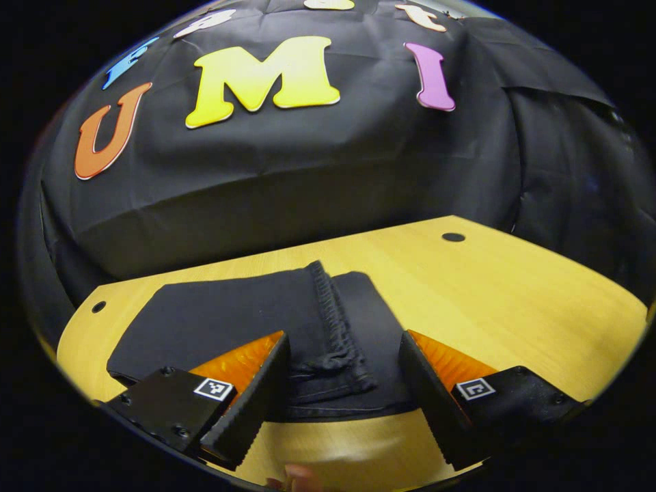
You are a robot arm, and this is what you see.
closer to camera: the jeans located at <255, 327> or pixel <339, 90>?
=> The jeans located at <255, 327> is in front.
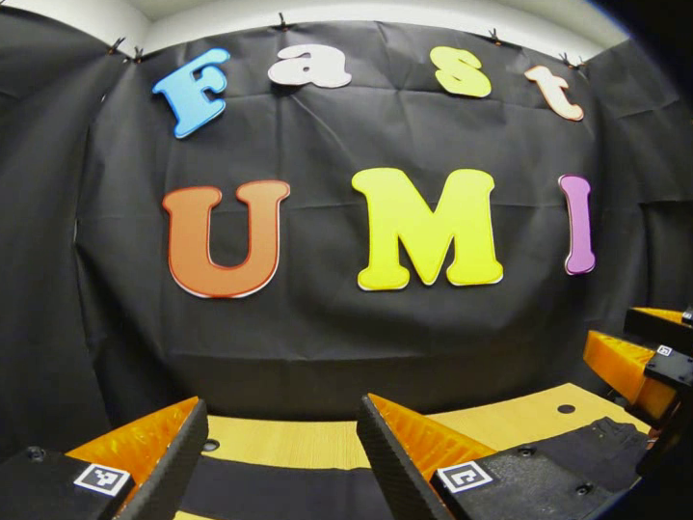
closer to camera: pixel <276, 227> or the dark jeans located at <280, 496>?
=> The dark jeans located at <280, 496> is in front.
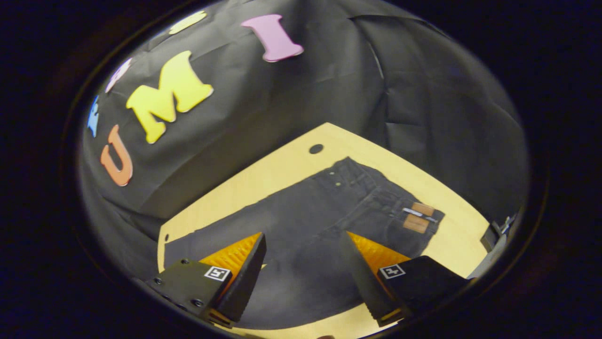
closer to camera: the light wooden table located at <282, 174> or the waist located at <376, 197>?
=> The waist is in front.
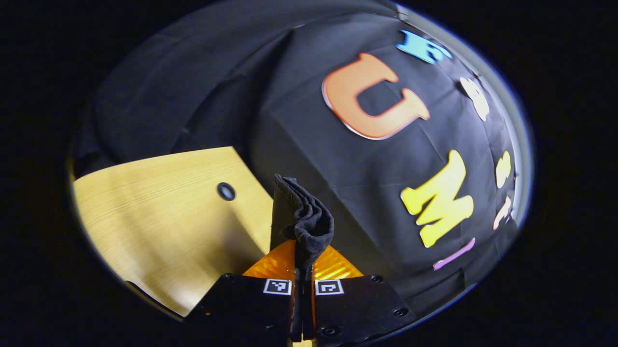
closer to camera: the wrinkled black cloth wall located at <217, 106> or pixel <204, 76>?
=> Pixel <204, 76> is in front.
